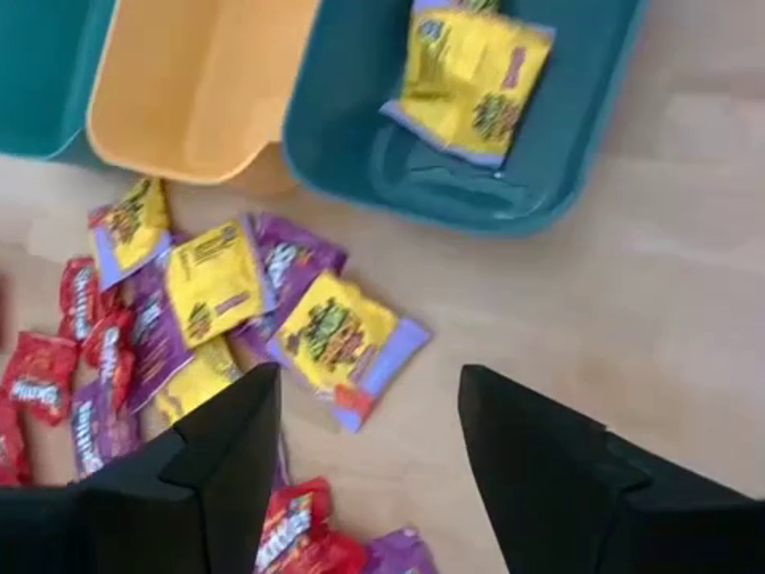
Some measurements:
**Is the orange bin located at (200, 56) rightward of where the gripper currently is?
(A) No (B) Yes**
A

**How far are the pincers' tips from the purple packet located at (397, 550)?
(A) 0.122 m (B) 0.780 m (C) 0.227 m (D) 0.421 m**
C

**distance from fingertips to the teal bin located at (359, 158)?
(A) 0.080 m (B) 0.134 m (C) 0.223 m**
C

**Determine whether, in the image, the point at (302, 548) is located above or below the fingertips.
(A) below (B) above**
A

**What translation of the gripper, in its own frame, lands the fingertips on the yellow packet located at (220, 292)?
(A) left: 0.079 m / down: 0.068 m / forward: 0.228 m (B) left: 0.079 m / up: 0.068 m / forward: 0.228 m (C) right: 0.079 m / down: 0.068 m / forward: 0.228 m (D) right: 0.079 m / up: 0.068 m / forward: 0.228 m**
A

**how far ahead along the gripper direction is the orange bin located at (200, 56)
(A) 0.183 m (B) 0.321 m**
B

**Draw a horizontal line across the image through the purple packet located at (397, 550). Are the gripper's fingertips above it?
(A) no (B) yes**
B

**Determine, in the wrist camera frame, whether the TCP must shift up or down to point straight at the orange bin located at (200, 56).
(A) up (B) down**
A

